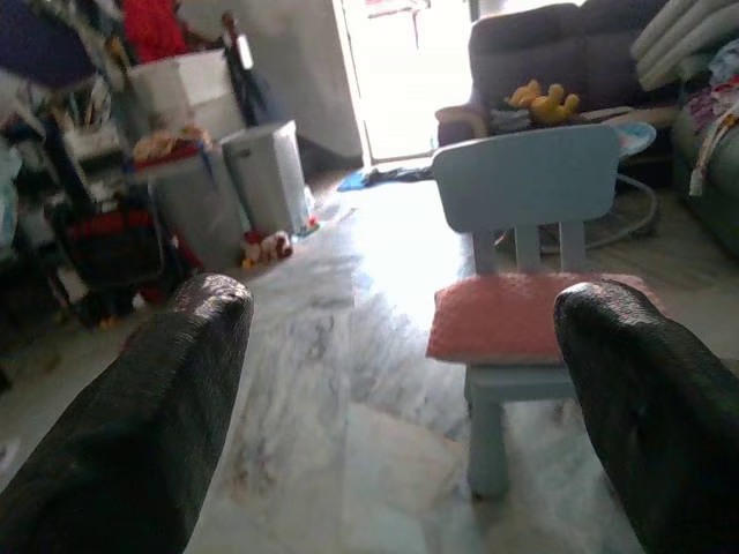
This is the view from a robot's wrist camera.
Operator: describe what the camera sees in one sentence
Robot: A cluttered living room with a marble-look floor, a small light-blue chair with a pinkish seat between the two dark gripper fingers, a dark sofa at the back and a bright doorway.
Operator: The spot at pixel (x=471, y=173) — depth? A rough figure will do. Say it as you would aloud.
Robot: Nine hundred thirty-one millimetres
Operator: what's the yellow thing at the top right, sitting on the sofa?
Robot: A yellow stuffed toy
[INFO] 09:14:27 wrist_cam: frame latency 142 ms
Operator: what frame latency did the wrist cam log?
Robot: The logged frame latency was 142 ms.
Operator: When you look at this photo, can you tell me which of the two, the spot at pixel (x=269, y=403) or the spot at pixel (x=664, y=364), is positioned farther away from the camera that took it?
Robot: The spot at pixel (x=269, y=403)
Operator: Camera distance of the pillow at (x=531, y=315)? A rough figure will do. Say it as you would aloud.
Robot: Eight hundred thirty-six millimetres
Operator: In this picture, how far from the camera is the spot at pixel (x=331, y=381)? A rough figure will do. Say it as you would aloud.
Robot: One thousand three hundred ten millimetres
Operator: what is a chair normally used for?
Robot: Sitting on
